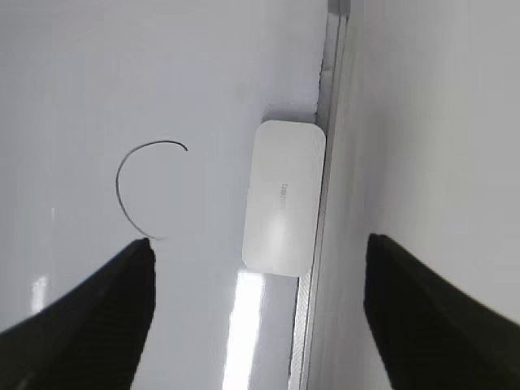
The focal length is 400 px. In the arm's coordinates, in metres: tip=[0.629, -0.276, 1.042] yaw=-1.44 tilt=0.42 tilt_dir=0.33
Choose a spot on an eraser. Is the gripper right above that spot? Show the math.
Eraser: pixel (282, 196)
Where the gripper would land: (276, 203)
Offset right in the image ≈ 0.005 m
Offset up in the image ≈ 0.007 m
Image right, in the arm's axes = (cos(yaw), sin(yaw)) = (cos(-1.44), sin(-1.44)) = (0.130, -0.991)
Image up, in the arm's axes = (-sin(yaw), cos(yaw)) = (0.991, 0.130)
Move = offset right × image right + offset up × image up = 0.005 × (0.130, -0.991) + 0.007 × (0.991, 0.130) = (0.008, -0.004) m
Target = tip + move = (0.629, -0.276) + (0.008, -0.004) = (0.637, -0.280) m
Length of the move = √(0.008² + (-0.004)²) = 0.009 m
Lined up (within 0.02 m)? 0.009 < 0.02, so yes
